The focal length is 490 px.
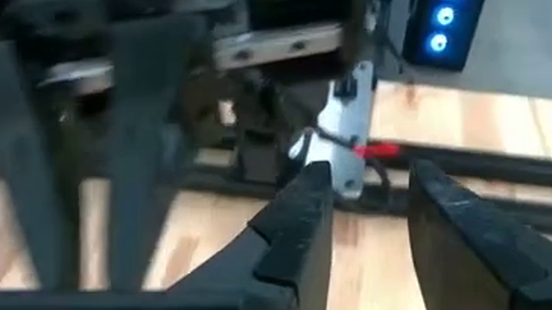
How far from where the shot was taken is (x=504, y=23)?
2144 millimetres

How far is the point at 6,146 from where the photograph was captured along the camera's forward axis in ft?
0.45

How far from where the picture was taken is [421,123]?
0.50 m

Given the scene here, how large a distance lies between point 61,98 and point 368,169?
1.042 ft

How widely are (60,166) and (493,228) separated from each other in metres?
0.12

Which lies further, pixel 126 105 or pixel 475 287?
pixel 126 105

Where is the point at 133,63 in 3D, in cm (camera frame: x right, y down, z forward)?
(-3.9, -2.6, 14.1)

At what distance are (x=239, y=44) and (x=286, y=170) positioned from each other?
0.27 metres

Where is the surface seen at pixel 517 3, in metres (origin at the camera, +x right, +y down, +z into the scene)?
(1.199, -0.748, 2.284)

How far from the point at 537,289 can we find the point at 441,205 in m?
0.03

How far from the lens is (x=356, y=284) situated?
14.90 inches

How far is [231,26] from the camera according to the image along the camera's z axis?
16.5 centimetres

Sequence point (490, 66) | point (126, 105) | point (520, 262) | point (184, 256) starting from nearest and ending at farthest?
point (520, 262) < point (126, 105) < point (184, 256) < point (490, 66)

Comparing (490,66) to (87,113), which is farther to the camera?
(490,66)

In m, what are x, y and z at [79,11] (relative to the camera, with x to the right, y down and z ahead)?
(-0.058, -0.043, 0.152)

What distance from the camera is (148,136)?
0.455 feet

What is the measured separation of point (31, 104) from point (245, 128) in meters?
0.25

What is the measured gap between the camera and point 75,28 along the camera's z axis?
6.04 inches

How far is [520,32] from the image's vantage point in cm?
208.7

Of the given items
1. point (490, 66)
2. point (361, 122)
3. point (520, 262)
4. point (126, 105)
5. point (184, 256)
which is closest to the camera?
point (520, 262)

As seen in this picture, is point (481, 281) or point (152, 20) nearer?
point (481, 281)

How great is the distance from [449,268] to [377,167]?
1.151ft

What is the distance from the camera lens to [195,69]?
15.1cm
